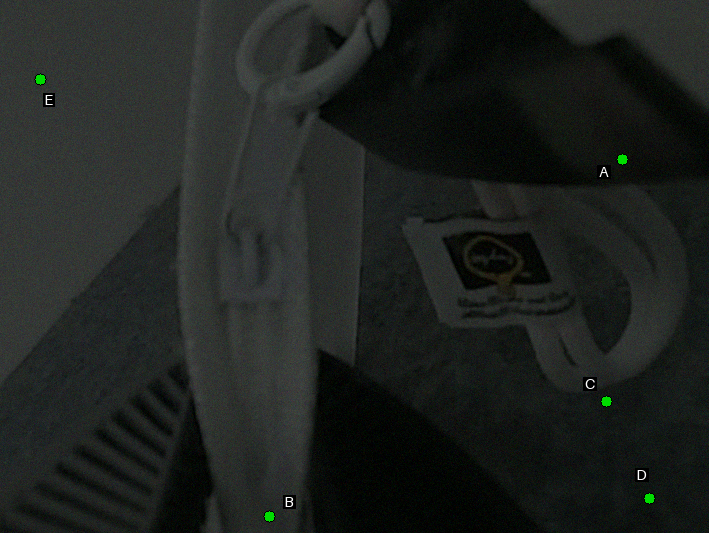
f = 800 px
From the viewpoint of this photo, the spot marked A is 0.086 m away.
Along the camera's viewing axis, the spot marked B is 0.107 m out.
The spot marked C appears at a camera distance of 0.248 m.
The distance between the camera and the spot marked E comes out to 0.430 m.
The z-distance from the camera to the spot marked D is 0.229 m.
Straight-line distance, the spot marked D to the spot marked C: 0.030 m.
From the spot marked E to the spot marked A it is 0.409 m.
